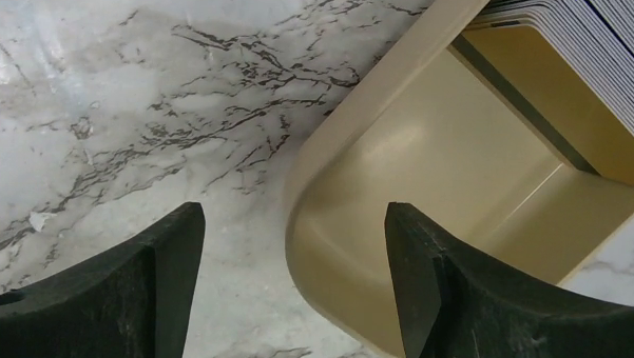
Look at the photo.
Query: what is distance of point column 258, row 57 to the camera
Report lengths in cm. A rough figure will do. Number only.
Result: 17
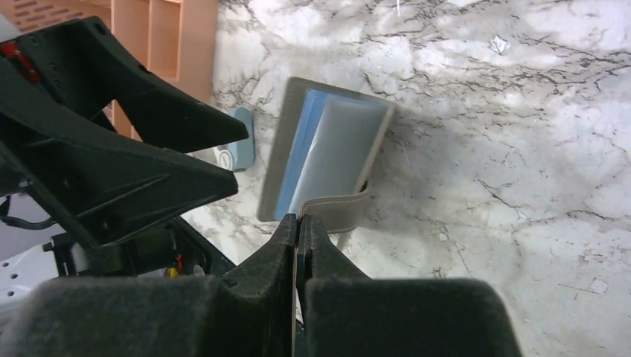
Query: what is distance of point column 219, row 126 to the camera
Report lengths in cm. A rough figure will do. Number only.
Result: 23
